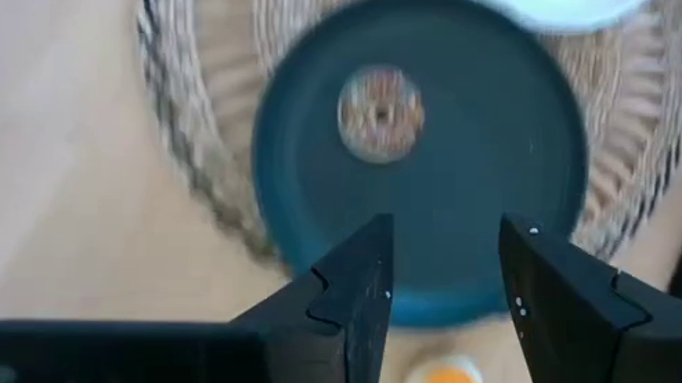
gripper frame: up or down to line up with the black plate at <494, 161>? Move the gripper down.
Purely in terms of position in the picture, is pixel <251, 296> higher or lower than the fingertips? Pixel <251, 296> is lower in the picture.
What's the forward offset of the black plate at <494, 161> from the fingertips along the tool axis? Looks like 168 millimetres.
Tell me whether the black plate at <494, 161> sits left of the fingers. no
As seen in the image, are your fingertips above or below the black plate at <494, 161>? The fingertips appear below the black plate at <494, 161> in the image.
